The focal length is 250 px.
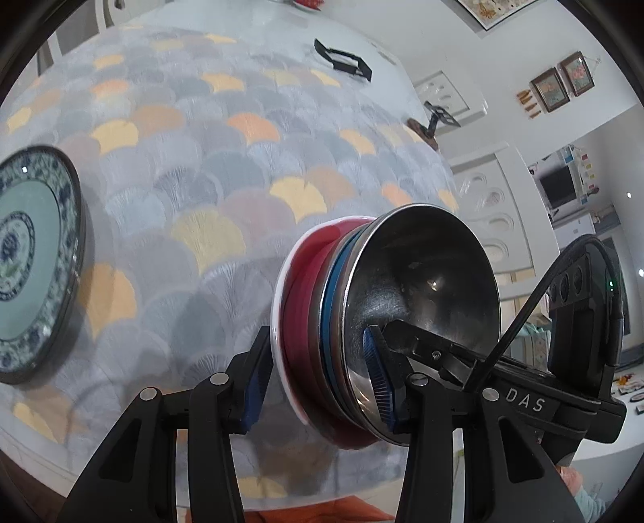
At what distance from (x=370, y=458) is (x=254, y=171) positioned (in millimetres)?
283

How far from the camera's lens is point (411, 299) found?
0.514 ft

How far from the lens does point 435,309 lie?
0.152 m

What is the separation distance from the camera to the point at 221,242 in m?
0.170

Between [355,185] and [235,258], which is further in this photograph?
[355,185]

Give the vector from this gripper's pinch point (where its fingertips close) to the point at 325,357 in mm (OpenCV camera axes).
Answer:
(3, 2, -32)

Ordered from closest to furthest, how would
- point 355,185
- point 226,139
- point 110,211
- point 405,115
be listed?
point 110,211
point 226,139
point 355,185
point 405,115

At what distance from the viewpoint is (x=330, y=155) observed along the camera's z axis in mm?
257

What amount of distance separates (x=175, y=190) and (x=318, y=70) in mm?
330

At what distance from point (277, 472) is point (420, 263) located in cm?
18.5

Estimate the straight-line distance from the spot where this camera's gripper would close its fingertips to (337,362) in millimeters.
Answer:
37

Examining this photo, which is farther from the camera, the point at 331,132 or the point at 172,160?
the point at 331,132

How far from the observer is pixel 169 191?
0.159m

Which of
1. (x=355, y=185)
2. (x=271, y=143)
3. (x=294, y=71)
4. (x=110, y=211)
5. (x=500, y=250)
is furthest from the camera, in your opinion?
(x=500, y=250)

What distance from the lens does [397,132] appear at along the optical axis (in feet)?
1.182

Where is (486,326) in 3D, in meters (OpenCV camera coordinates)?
(0.106, 0.037, 0.128)

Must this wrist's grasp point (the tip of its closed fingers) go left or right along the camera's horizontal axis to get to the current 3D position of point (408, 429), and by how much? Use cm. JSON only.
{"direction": "right", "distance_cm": 2.9}

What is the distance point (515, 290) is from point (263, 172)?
440 mm

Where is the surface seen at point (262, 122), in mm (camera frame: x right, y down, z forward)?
(-60, -154, 224)

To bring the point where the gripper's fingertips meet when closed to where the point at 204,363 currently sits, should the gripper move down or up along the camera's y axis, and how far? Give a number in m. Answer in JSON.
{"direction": "down", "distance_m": 0.027}

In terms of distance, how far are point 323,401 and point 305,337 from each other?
35 millimetres

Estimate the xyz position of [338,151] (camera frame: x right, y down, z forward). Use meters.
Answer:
(0.022, -0.137, 0.266)

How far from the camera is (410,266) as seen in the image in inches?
5.90

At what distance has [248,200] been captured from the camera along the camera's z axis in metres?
0.191

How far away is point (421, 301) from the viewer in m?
0.155

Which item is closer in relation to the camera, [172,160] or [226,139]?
[172,160]

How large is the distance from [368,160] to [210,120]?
0.642 feet
